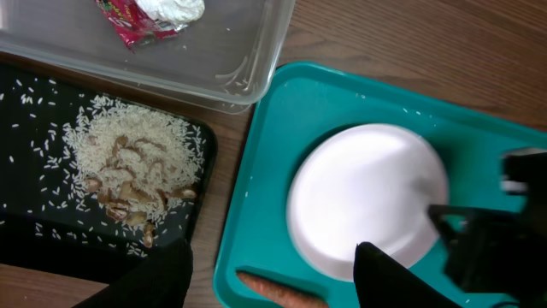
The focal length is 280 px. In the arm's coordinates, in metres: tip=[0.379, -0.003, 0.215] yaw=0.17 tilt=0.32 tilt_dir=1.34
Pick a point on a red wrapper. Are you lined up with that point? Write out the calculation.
Red wrapper: at (139, 30)
Going straight down, the gripper lands at: (248, 153)
Error right in the picture ≈ -0.095 m
Error up in the picture ≈ 0.114 m
Picture right, in the arm's axes = (cos(yaw), sin(yaw)) = (cos(0.17), sin(0.17)) = (0.986, 0.169)
Picture up, in the arm's axes = (-sin(yaw), cos(yaw)) = (-0.169, 0.986)
Move = error right × picture right + error up × picture up = -0.095 × (0.986, 0.169) + 0.114 × (-0.169, 0.986) = (-0.113, 0.096) m
New position = tip + move = (0.379, -0.003) + (-0.113, 0.096) = (0.266, 0.093) m
Distance to move = √((-0.113)² + 0.096²) = 0.148 m
Lined up (within 0.02 m)? 0.148 ≥ 0.02, so no
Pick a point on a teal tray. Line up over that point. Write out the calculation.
Teal tray: at (321, 101)
Going straight down, the gripper lands at: (248, 153)
Error right in the picture ≈ 0.081 m
Error up in the picture ≈ 0.057 m
Picture right, in the arm's axes = (cos(yaw), sin(yaw)) = (cos(0.17), sin(0.17)) = (0.986, 0.169)
Picture up, in the arm's axes = (-sin(yaw), cos(yaw)) = (-0.169, 0.986)
Move = error right × picture right + error up × picture up = 0.081 × (0.986, 0.169) + 0.057 × (-0.169, 0.986) = (0.070, 0.070) m
New position = tip + move = (0.379, -0.003) + (0.070, 0.070) = (0.449, 0.067) m
Distance to move = √(0.070² + 0.070²) = 0.099 m
Lined up already (within 0.02 m)? 0.099 ≥ 0.02, so no
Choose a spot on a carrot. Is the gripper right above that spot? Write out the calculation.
Carrot: at (270, 291)
Going straight down, the gripper lands at: (248, 153)
Error right in the picture ≈ 0.026 m
Error up in the picture ≈ -0.169 m
Picture right, in the arm's axes = (cos(yaw), sin(yaw)) = (cos(0.17), sin(0.17)) = (0.986, 0.169)
Picture up, in the arm's axes = (-sin(yaw), cos(yaw)) = (-0.169, 0.986)
Move = error right × picture right + error up × picture up = 0.026 × (0.986, 0.169) + (-0.169) × (-0.169, 0.986) = (0.054, -0.162) m
New position = tip + move = (0.379, -0.003) + (0.054, -0.162) = (0.433, -0.165) m
Distance to move = √(0.054² + (-0.162)²) = 0.171 m
Lined up (within 0.02 m)? 0.171 ≥ 0.02, so no
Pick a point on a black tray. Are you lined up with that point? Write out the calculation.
Black tray: at (91, 261)
Going straight down, the gripper lands at: (248, 153)
Error right in the picture ≈ -0.175 m
Error up in the picture ≈ -0.123 m
Picture right, in the arm's axes = (cos(yaw), sin(yaw)) = (cos(0.17), sin(0.17)) = (0.986, 0.169)
Picture up, in the arm's axes = (-sin(yaw), cos(yaw)) = (-0.169, 0.986)
Move = error right × picture right + error up × picture up = -0.175 × (0.986, 0.169) + (-0.123) × (-0.169, 0.986) = (-0.152, -0.151) m
New position = tip + move = (0.379, -0.003) + (-0.152, -0.151) = (0.227, -0.154) m
Distance to move = √((-0.152)² + (-0.151)²) = 0.214 m
Lined up (within 0.02 m)? 0.214 ≥ 0.02, so no
